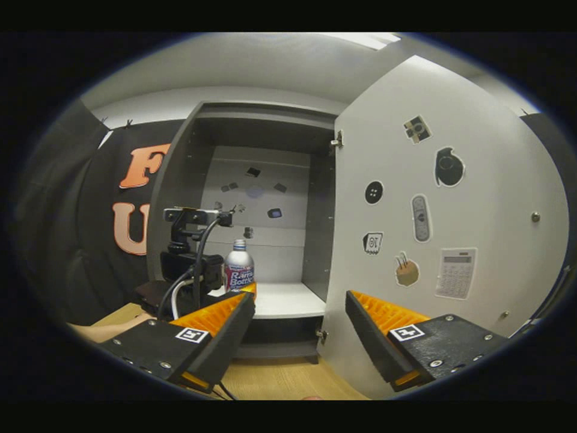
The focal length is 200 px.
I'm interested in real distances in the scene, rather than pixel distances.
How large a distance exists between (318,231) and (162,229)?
411 millimetres

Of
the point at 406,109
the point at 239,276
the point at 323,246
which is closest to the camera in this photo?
the point at 406,109

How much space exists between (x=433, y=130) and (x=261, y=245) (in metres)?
0.610

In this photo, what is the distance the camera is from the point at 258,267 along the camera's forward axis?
0.645 meters

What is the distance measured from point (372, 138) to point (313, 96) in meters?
1.824

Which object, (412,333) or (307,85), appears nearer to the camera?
(412,333)

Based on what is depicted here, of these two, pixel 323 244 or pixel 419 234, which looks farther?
pixel 323 244

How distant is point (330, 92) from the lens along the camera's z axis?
1557mm

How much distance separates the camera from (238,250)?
42.5cm

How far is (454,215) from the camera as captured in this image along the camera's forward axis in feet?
0.427

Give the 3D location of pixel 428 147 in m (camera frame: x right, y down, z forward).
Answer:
(0.158, -0.092, 0.162)

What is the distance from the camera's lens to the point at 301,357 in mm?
443

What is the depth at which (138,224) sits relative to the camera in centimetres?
74.1

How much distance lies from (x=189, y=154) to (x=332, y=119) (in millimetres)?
409

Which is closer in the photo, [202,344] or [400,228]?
[202,344]

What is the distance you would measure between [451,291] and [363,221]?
7.63 inches

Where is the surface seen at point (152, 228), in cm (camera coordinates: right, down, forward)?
(-27.7, 2.5, 31.9)

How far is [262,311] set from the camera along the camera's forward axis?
1.354 ft

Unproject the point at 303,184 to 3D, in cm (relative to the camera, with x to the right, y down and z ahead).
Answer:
(5.5, -13.4, 70.6)

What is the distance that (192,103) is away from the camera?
1251 millimetres

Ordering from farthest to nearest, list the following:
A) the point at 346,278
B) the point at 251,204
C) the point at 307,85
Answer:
the point at 307,85 → the point at 251,204 → the point at 346,278

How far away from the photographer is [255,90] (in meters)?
1.439

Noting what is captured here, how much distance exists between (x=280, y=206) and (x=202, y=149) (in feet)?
1.149
